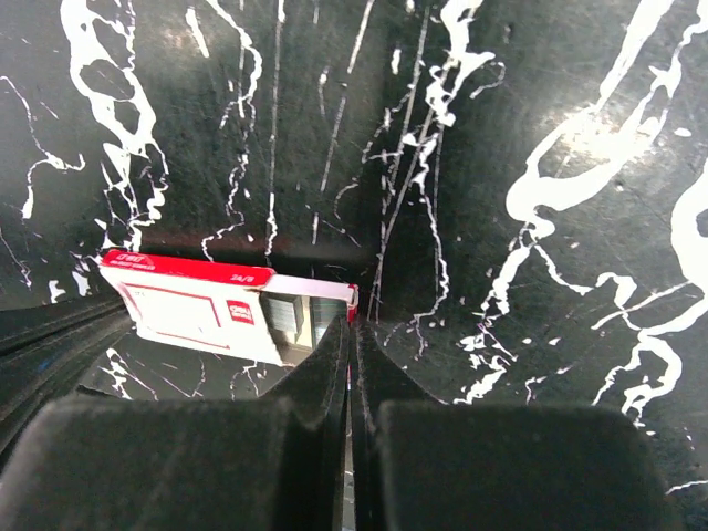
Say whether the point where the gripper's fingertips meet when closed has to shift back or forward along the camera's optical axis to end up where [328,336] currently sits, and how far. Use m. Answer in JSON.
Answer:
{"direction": "back", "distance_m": 0.027}

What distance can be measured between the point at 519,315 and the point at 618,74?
0.074m

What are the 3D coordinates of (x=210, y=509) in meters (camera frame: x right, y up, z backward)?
(-0.010, -0.016, -0.029)

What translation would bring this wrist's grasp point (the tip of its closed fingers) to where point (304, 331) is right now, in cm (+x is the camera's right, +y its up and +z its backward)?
(-1.6, -0.2, -0.7)

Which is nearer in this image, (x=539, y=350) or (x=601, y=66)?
(x=601, y=66)

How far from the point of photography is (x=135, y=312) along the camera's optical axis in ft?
0.543

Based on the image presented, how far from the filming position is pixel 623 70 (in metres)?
0.093

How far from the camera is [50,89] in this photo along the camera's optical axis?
0.434ft

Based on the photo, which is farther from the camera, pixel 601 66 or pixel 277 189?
pixel 277 189

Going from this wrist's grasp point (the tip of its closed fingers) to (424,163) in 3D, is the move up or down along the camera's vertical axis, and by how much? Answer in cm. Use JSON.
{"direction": "up", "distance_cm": 4.8}

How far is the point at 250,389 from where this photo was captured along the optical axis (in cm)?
20.5

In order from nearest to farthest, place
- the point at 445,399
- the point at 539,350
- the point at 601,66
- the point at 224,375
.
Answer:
1. the point at 601,66
2. the point at 539,350
3. the point at 445,399
4. the point at 224,375

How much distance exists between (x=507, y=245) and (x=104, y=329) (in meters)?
0.143

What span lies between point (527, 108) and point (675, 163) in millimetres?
37

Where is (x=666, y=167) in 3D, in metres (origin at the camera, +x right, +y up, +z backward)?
(0.074, 0.024, -0.102)

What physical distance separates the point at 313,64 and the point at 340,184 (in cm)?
3.3

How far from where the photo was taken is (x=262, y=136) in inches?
4.88

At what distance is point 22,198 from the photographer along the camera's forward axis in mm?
165

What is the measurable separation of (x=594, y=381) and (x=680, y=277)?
4.8cm

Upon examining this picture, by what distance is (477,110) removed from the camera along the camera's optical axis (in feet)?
0.345

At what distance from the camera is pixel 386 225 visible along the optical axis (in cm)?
13.2

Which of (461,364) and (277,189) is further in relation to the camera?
(461,364)

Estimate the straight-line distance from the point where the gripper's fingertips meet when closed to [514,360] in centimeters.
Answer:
5.9

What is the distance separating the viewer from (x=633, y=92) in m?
0.095

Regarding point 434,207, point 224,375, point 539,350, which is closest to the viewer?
point 434,207

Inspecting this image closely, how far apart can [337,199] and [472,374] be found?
83 mm

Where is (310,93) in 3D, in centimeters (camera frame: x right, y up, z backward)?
(-1.2, 4.6, -11.3)
